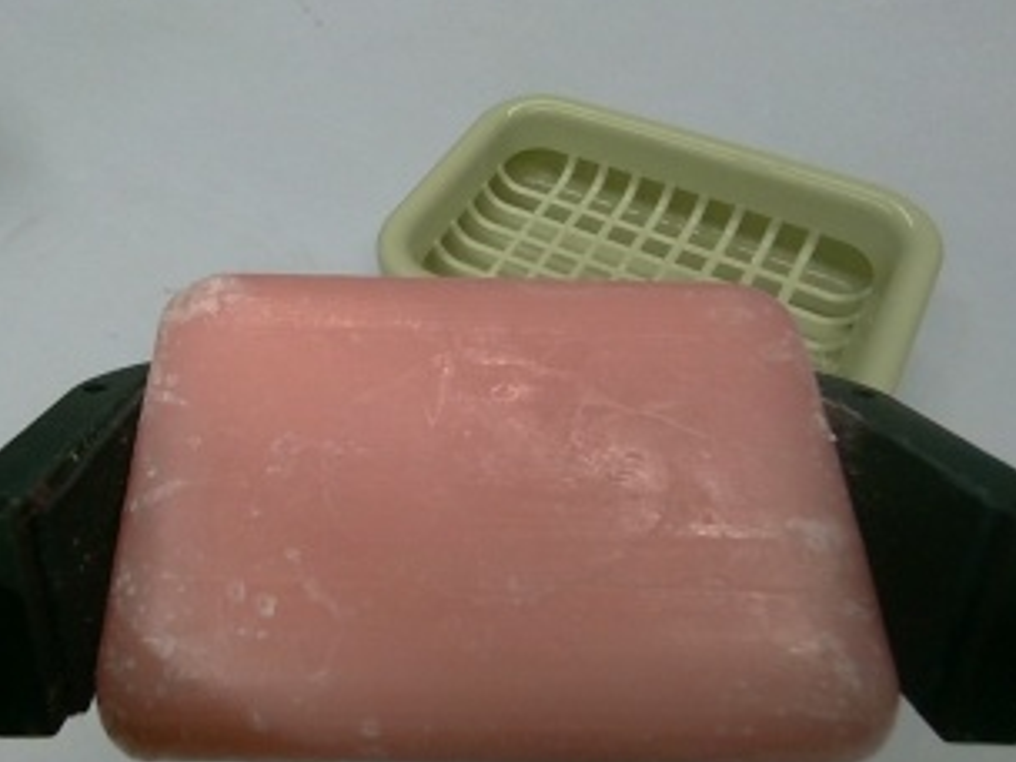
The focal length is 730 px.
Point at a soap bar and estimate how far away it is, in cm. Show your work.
Pixel: (489, 546)
Opposite edges: (123, 517), (852, 526)
Size in pixels = √((852 − 123)² + (526 − 517)²) = 729 px
Actual size ≈ 7.0 cm
Depth = focal length × actual size / size in pixels = 730 × 7.0 / 729 = 7.0 cm
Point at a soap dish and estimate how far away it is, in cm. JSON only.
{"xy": [576, 192], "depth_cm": 21.9}
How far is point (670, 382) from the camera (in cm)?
7.6
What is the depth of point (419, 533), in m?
0.068
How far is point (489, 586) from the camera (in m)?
0.065
